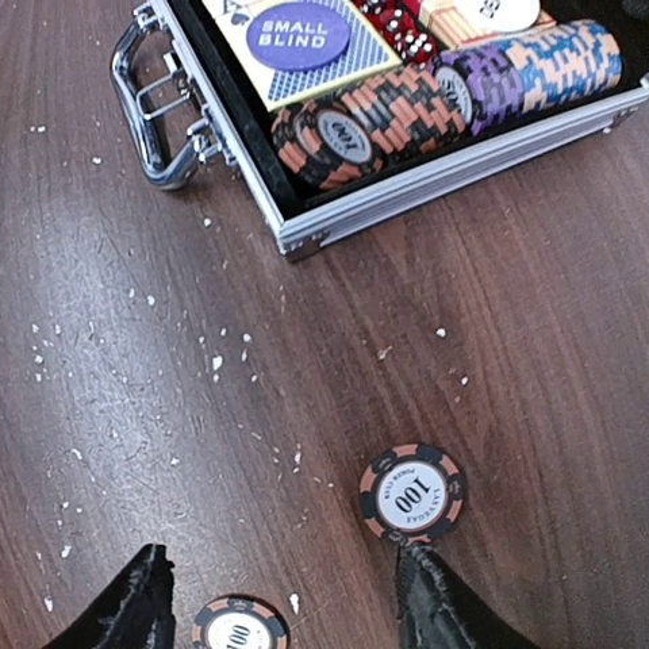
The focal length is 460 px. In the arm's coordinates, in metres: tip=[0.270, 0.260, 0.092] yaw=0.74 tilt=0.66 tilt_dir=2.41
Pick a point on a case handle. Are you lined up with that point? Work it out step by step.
Case handle: pixel (138, 114)
Spot straight below the gripper: (300, 509)
Error right in the picture ≈ -0.073 m
Error up in the picture ≈ 0.179 m
Picture right, in the arm's axes = (cos(yaw), sin(yaw)) = (cos(0.74), sin(0.74)) = (0.738, 0.674)
Picture up, in the arm's axes = (-sin(yaw), cos(yaw)) = (-0.674, 0.738)
Move = error right * picture right + error up * picture up = -0.073 * (0.738, 0.674) + 0.179 * (-0.674, 0.738) = (-0.175, 0.083) m
Goal = tip + move = (0.270, 0.260) + (-0.175, 0.083) = (0.095, 0.343) m
Distance to move = sqrt((-0.175)^2 + 0.083^2) = 0.194 m
Lined up (within 0.02 m)? 0.194 >= 0.02, so no
